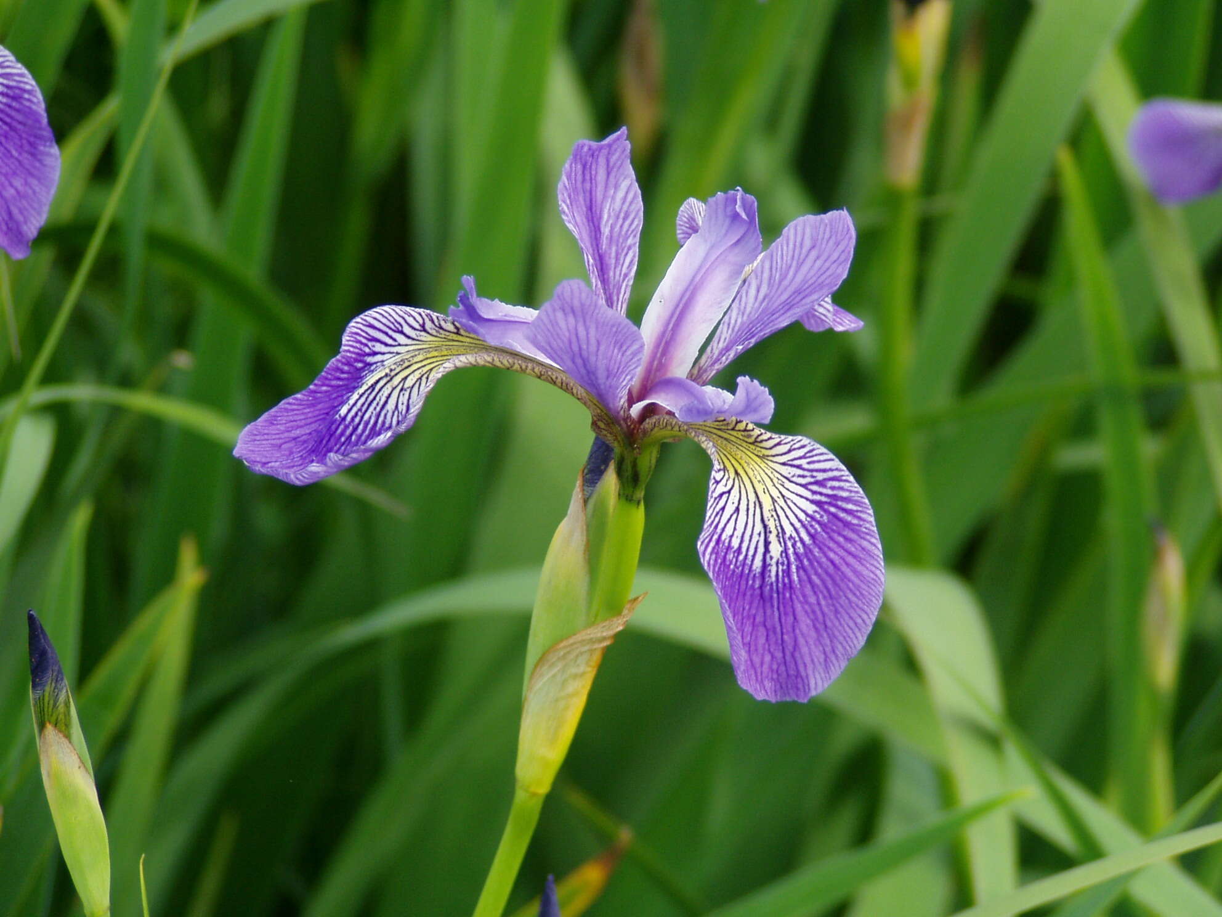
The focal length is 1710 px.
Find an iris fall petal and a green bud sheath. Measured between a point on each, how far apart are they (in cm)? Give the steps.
Iris fall petal: at (787, 559), depth ≈ 19.2 cm
Green bud sheath: at (561, 587), depth ≈ 19.8 cm
Gap across the image ≈ 2.6 cm
Depth gap = 19.8 − 19.2 = 0.6 cm
Distance = √(gap across the image² + depth gap²) = √(2.6² + 0.6²) = 2.7 cm
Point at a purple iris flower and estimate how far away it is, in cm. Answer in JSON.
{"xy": [645, 399], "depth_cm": 20.4}
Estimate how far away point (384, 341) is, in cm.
21.1
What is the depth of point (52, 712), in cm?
19.3
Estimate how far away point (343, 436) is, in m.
0.204
